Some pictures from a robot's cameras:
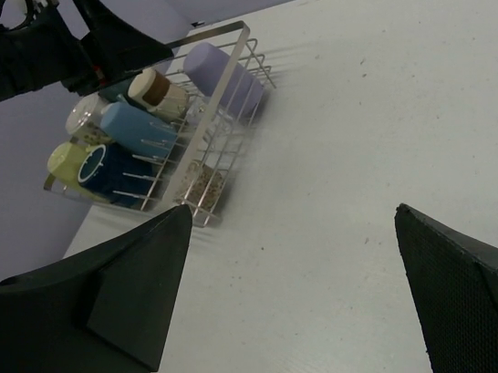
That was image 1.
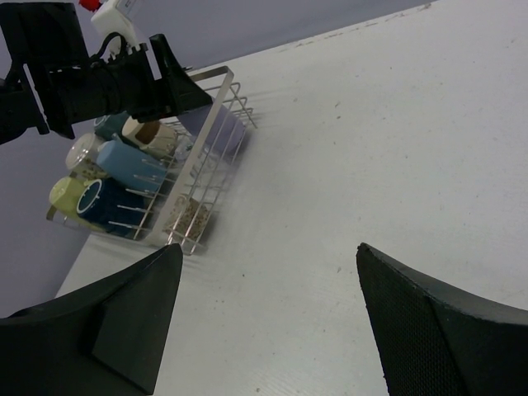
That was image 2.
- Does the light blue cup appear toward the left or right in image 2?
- Left
